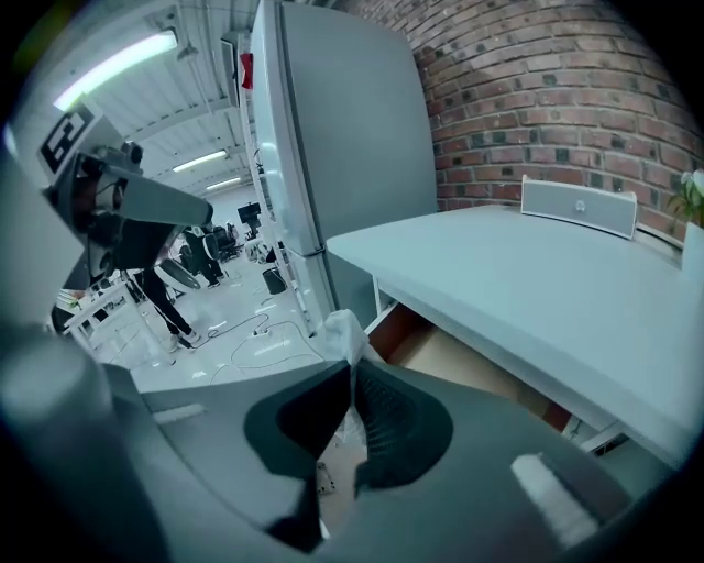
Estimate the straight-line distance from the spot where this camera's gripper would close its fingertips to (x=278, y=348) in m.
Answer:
1.16

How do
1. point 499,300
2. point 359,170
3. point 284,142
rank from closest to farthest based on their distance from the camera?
point 499,300
point 284,142
point 359,170

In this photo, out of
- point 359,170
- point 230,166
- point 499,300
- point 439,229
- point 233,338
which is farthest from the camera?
point 230,166

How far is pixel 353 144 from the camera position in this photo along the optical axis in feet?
1.17

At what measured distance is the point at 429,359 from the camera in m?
0.27

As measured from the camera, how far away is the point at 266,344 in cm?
108.7

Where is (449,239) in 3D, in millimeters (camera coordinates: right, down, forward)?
(106, -48, 173)

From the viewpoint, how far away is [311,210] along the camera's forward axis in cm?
36.8

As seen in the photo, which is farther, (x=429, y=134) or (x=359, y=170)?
(x=429, y=134)

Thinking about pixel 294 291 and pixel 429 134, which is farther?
pixel 294 291

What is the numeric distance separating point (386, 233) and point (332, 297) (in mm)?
295

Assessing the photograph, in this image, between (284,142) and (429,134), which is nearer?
(284,142)

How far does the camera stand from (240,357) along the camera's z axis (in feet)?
3.23

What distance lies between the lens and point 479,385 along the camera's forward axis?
0.20m

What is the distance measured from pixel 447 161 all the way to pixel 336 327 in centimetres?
74.5

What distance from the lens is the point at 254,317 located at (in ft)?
4.60

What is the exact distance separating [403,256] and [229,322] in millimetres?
1816

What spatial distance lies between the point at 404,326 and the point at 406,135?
566 millimetres

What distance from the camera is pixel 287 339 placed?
3.666 ft

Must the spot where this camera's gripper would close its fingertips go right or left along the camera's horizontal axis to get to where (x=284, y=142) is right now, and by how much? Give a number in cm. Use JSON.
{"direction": "left", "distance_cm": 14.5}

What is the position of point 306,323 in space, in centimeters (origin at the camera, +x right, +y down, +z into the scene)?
(-33.3, 28.7, 106.7)

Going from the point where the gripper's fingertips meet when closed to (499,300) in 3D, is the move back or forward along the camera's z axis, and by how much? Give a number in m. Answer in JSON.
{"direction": "back", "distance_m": 0.021}

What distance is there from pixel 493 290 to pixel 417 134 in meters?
0.62

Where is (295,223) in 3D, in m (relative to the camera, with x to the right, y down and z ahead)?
(-0.136, -0.127, 0.348)

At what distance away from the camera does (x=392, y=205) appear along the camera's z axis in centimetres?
47.8

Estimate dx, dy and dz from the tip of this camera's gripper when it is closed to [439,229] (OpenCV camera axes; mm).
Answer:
(125, -126, 110)

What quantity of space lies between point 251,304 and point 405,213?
1.78 m
